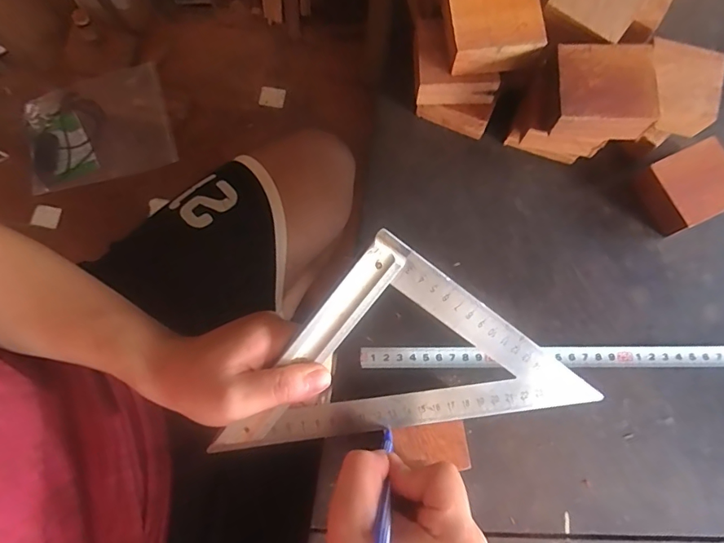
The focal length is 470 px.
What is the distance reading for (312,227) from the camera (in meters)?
0.63

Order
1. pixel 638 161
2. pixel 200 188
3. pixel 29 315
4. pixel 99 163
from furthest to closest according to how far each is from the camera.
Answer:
pixel 99 163
pixel 200 188
pixel 638 161
pixel 29 315

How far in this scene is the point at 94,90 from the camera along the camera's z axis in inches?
52.61

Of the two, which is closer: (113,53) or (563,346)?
(563,346)

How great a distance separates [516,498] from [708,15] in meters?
0.44

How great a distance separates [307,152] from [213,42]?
3.150ft

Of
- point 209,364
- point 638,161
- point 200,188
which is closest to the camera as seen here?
point 209,364

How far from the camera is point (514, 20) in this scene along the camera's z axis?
1.041 feet

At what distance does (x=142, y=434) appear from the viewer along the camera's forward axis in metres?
0.40

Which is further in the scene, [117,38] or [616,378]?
[117,38]

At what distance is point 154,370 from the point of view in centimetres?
30.7

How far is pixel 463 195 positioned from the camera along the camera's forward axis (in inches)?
14.90

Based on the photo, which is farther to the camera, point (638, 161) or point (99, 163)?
point (99, 163)

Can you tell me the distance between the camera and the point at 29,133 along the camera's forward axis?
130.2cm

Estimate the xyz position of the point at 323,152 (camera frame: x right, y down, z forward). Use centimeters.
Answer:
(-5.2, -15.9, 62.0)

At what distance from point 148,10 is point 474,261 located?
1389mm

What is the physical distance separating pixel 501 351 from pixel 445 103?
0.19 m

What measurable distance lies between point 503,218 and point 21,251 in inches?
14.82

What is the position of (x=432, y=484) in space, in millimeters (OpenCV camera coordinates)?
(38, 116, 253)

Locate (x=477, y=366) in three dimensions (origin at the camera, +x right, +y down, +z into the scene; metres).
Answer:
(0.087, 0.072, 0.352)

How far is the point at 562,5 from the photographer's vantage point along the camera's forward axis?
1.044ft

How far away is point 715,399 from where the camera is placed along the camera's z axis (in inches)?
13.51

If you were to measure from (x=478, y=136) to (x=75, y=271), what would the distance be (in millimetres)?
334
